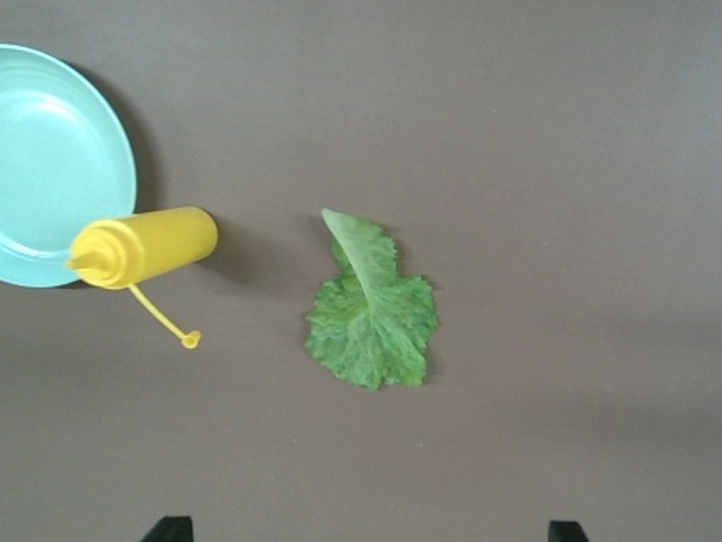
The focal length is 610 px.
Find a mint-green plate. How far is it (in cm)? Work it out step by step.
Location: (7, 155)
Endpoints: (25, 47), (25, 286)
Size in pixels = 286 - 47 = 239 px
Actual size ≈ 19.8 cm
Distance = focal length * actual size / size in pixels = 610 * 19.8 / 239 = 50.5 cm
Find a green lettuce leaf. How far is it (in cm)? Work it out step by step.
Location: (371, 316)
Endpoints: (362, 387), (385, 231)
Size in pixels = sqrt((385 - 362)^2 + (387 - 231)^2) = 158 px
Actual size ≈ 14.4 cm
Distance = focal length * actual size / size in pixels = 610 * 14.4 / 158 = 55.6 cm
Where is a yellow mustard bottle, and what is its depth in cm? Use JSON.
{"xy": [147, 246], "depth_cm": 41.3}
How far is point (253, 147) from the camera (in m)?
0.513
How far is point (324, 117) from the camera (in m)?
0.504
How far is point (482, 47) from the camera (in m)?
0.483
